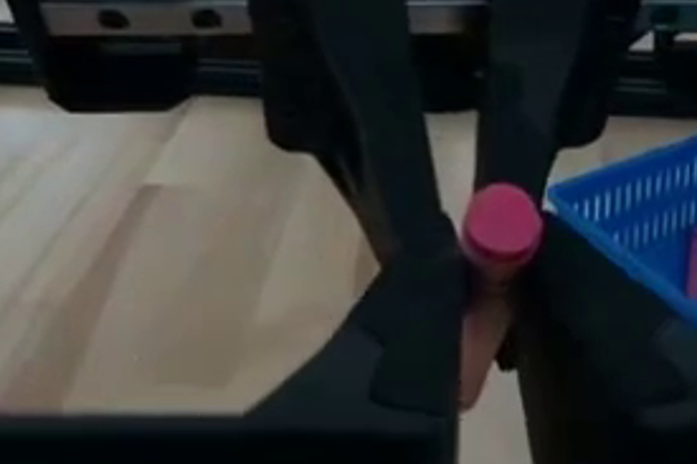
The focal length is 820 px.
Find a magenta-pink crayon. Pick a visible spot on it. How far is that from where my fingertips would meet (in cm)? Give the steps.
Where the fingertips would meet: at (486, 257), depth: about 11.0 cm
Magenta-pink crayon: at (503, 229), depth: about 9.2 cm
Forward = object depth - fingertip depth = 9.2 - 11.0 = -1.8 cm
Right of the fingertips: about 0.0 cm
Down from the fingertips: about -0.6 cm
Total distance = sqrt(forward^2 + right^2 + down^2) = sqrt((-1.8)^2 + 0.0^2 + (-0.6)^2) = 1.9 cm
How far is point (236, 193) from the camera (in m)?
0.479
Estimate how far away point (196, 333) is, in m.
0.378
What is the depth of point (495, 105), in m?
0.145
